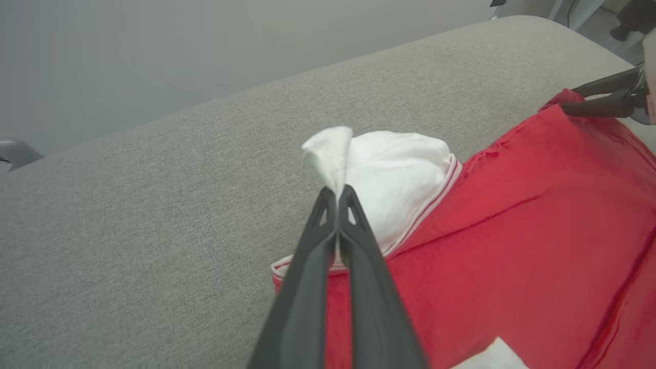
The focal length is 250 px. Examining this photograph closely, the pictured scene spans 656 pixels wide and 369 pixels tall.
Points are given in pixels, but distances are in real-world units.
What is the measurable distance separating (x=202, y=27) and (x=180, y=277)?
40.9cm

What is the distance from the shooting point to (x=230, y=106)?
298mm

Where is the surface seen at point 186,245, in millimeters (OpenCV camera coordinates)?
(-111, 54, 194)

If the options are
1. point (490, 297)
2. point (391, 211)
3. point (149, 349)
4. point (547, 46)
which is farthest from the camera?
point (547, 46)

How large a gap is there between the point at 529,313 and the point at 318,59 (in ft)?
1.807

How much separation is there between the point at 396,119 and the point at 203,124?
21.4cm

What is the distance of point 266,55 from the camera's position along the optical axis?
49.8 cm

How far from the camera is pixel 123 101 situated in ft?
1.459

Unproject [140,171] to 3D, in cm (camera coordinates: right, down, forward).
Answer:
(-17.7, -0.4, 23.3)

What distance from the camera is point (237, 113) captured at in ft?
0.939

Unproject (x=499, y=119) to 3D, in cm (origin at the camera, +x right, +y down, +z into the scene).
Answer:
(20.0, -6.6, 28.4)

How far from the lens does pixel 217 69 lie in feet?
1.563

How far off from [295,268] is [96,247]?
0.711 ft

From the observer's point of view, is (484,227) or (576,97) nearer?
(484,227)

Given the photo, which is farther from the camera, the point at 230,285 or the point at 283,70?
the point at 283,70

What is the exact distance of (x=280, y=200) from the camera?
0.712 feet

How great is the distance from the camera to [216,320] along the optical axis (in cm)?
16.8

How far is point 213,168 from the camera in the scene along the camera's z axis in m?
0.235

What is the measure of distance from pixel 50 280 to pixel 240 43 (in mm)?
433

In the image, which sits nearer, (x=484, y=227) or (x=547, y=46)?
(x=484, y=227)

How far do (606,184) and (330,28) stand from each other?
1.638ft

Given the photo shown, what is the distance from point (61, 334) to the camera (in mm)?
158

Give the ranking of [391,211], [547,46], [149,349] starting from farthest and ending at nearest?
[547,46], [149,349], [391,211]
